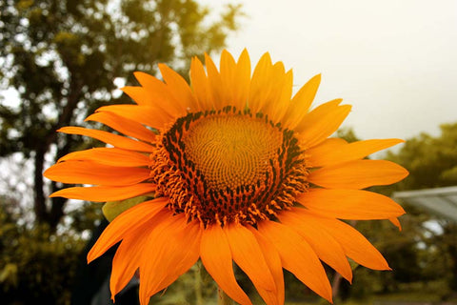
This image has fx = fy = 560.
**Question:** how far away is the sunflower center disc at (228, 168) from the camera in this shot
Report lengths in m. Number only.
**Answer:** 0.362

**Question:** how far away is the orange sunflower petal at (105, 193) from the camera in this shot
Report lengths in m. Number only.
**Answer:** 0.327

**Question:** Is the sunflower center disc at (228, 168) small enough across to fit a 0.05 m opening? Yes or no?
**Answer:** no

